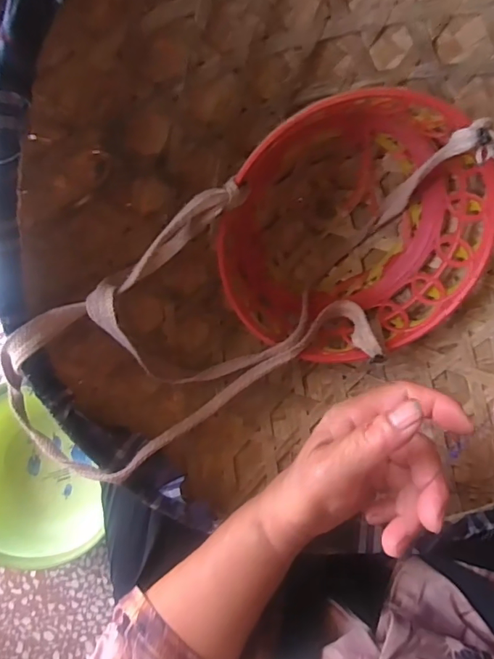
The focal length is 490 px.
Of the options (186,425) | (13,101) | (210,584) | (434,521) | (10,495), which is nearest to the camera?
(13,101)

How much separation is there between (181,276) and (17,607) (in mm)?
673

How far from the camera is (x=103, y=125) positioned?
10.63 inches

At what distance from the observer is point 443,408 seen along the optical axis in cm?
28.8

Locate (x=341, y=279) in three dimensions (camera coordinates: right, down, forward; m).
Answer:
(0.077, -0.039, 0.423)

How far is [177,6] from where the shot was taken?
25.3cm

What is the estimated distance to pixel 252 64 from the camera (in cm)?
29.7

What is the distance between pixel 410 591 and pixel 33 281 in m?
0.355

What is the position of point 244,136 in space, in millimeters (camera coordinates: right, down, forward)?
(-3, -124, 335)

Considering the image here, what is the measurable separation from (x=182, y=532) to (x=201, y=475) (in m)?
0.045

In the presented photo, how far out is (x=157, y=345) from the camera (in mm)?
342

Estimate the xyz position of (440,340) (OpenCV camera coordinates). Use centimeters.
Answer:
(14.9, 1.0, 39.3)

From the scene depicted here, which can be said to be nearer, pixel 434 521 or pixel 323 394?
pixel 434 521

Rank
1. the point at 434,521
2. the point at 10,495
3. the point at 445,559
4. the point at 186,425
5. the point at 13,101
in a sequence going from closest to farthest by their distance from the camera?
the point at 13,101, the point at 434,521, the point at 186,425, the point at 445,559, the point at 10,495

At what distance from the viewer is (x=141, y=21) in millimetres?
249

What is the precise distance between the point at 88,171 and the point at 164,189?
0.056 metres

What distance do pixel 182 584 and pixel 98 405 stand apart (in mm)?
134

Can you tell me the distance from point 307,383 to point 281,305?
0.224 feet

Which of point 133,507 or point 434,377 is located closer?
point 133,507

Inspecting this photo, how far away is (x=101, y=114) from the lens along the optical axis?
0.265 metres

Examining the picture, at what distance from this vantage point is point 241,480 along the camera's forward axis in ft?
1.203

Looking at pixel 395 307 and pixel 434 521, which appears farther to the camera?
pixel 395 307

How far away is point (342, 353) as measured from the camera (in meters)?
0.378
